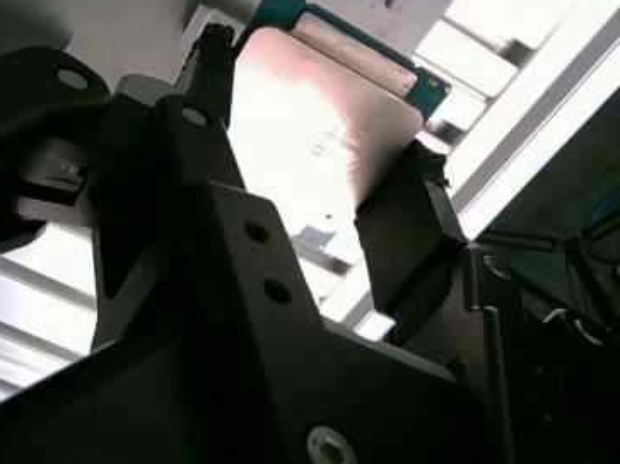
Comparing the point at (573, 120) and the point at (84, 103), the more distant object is the point at (573, 120).
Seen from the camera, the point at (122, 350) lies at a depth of 74 mm.
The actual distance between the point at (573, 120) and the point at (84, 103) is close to 217 mm.
